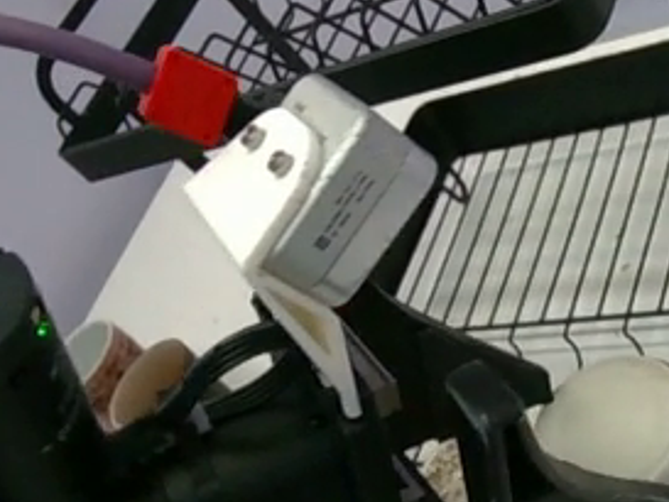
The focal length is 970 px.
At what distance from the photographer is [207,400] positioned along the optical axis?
0.900 ft

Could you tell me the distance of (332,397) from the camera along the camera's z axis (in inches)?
9.59

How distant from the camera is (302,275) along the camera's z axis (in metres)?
0.21

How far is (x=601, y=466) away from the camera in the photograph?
0.33m

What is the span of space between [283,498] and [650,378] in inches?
6.39

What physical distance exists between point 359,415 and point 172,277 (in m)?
0.65

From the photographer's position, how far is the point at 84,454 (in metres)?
0.22

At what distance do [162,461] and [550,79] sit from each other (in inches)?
16.41

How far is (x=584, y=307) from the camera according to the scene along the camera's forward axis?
1.752 feet

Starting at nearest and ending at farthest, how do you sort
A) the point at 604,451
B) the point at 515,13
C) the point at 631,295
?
the point at 515,13 → the point at 604,451 → the point at 631,295

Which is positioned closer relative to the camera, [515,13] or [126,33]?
[515,13]

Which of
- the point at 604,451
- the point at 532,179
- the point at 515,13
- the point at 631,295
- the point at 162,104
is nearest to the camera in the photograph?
the point at 162,104

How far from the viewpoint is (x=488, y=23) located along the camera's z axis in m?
0.29

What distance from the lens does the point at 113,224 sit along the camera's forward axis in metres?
1.03

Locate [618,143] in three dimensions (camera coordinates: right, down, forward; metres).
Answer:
(0.180, -0.068, 0.608)

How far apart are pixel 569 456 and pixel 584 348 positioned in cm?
17.9

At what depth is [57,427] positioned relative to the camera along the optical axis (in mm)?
212

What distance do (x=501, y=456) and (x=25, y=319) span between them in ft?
0.34

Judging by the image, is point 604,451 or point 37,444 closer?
point 37,444

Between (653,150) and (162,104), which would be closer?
(162,104)

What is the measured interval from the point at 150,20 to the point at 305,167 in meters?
0.31

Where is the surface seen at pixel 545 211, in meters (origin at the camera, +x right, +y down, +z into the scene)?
(0.133, -0.024, 0.609)

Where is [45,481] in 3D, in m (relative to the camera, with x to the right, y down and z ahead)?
(-0.062, 0.050, 0.211)
